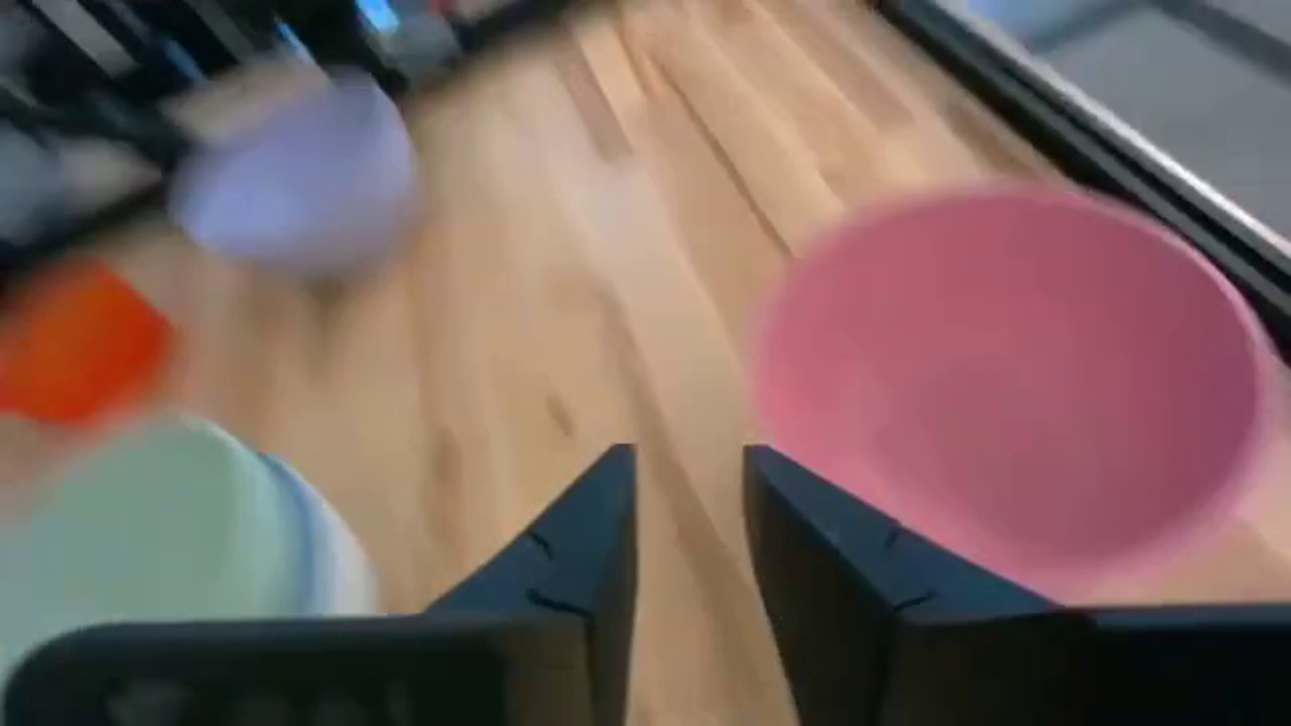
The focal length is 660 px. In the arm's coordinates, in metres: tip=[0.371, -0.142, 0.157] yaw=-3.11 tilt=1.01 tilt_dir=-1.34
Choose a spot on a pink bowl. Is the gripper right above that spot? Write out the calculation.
Pink bowl: pixel (1019, 384)
Going straight down, the gripper lands at: (804, 667)
Offset right in the picture ≈ 0.098 m
Offset up in the picture ≈ 0.094 m
Picture right, in the arm's axes = (cos(yaw), sin(yaw)) = (cos(-3.11), sin(-3.11)) = (-1.000, -0.032)
Picture up, in the arm's axes = (-sin(yaw), cos(yaw)) = (0.032, -1.000)
Move = offset right * picture right + offset up * picture up = 0.098 * (-1.000, -0.032) + 0.094 * (0.032, -1.000) = (-0.095, -0.097) m
New position = tip + move = (0.371, -0.142) + (-0.095, -0.097) = (0.276, -0.239) m
Distance to move = sqrt((-0.095)^2 + (-0.097)^2) = 0.136 m
Lined up (within 0.02 m)? 0.136 >= 0.02, so no
